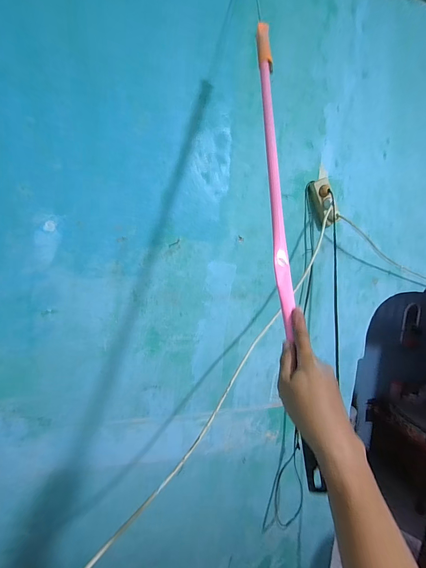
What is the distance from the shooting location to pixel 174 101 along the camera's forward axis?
81.0 cm

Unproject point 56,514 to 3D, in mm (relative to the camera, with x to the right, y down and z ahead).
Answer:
(-494, 727, 853)

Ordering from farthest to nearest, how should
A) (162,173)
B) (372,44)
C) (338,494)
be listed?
(372,44), (162,173), (338,494)

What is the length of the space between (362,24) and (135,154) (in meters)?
0.93

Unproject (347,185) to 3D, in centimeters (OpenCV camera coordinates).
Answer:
(49.3, -35.9, 99.0)

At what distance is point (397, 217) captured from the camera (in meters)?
1.07

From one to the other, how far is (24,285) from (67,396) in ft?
1.18

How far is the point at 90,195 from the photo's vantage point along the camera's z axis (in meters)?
0.78

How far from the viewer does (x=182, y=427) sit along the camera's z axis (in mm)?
947

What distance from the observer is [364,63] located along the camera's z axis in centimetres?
96.2

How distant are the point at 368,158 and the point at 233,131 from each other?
528 millimetres

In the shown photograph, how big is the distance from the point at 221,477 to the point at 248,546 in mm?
354

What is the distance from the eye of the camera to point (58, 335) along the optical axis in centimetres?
79.5

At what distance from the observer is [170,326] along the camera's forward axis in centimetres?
87.9

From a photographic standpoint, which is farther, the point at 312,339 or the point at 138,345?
the point at 312,339

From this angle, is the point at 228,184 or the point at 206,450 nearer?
the point at 228,184

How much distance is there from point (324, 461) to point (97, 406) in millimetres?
784

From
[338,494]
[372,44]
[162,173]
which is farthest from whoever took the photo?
[372,44]

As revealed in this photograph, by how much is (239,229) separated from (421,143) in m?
0.82

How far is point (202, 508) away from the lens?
101.8 cm

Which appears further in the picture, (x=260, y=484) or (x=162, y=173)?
(x=260, y=484)

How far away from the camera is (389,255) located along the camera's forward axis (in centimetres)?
106.2

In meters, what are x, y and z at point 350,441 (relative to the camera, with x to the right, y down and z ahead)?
(0.142, 0.164, 0.281)
